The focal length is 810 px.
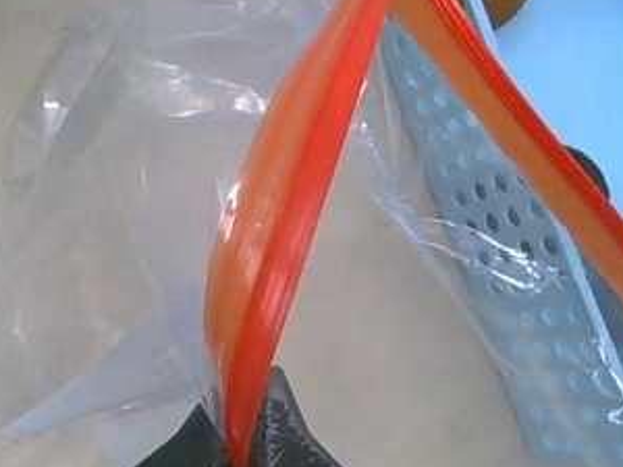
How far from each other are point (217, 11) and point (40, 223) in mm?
122

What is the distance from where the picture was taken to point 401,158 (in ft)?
1.258

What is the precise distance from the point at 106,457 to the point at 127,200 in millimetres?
101

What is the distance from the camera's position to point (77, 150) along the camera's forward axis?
12.60 inches

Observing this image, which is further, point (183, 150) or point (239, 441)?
point (183, 150)

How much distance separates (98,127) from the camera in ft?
1.070

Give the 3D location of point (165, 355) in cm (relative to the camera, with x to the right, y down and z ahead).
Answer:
(-5.9, 4.9, 32.1)

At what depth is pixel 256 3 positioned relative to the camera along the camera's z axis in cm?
36.5

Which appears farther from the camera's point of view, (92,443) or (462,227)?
(462,227)

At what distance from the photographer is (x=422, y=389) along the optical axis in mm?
369

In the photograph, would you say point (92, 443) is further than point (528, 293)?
No

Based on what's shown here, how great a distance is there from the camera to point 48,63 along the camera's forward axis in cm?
31.9

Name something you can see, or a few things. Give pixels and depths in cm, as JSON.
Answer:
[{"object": "zip-top bag", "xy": [109, 225], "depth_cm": 32.0}]

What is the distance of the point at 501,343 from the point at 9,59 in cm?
24.7

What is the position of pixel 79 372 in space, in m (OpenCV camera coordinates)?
(-0.088, 0.053, 0.304)

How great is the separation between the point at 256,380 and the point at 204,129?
24.8 centimetres

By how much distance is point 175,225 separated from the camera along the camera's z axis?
33.6cm

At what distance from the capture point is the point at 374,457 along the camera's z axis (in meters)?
0.353
